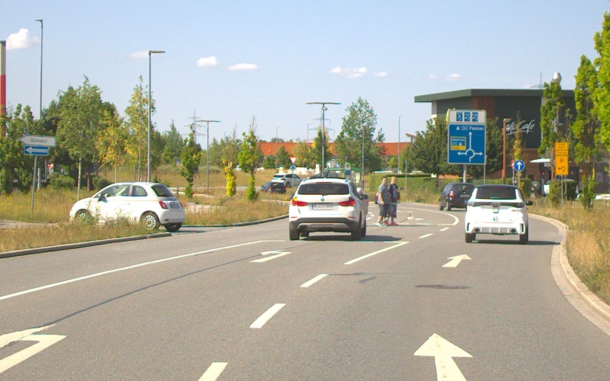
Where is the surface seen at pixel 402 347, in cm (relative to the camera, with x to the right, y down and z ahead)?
(88, 140, 1372)

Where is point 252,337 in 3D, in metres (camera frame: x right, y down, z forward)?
(-0.49, 1.37, 14.26)

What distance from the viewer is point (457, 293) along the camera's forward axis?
66.5ft

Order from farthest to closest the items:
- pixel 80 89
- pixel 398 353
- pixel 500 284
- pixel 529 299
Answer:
pixel 80 89 > pixel 500 284 > pixel 529 299 > pixel 398 353

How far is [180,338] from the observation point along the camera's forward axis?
14.0 metres

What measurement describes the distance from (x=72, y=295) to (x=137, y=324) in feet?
13.7

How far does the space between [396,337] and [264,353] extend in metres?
1.96

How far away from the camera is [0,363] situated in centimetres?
1210

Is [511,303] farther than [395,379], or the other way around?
[511,303]

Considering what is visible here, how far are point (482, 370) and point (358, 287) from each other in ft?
29.5

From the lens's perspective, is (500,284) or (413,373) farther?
(500,284)

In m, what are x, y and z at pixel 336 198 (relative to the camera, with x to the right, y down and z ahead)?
(0.77, 0.18, 37.09)

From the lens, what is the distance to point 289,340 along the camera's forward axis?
14.1m

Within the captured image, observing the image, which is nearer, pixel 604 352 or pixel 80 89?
pixel 604 352

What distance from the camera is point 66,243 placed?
3430 cm

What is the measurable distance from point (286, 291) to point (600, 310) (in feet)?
13.9

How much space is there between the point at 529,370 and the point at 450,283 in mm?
10005

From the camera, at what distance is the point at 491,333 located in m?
15.2

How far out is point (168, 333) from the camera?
47.5ft

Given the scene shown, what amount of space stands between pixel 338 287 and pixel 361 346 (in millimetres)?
7418

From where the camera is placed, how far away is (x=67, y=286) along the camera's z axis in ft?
70.2

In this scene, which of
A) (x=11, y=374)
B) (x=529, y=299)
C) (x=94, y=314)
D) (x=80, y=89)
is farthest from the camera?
(x=80, y=89)

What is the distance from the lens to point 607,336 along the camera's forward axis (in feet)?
49.9
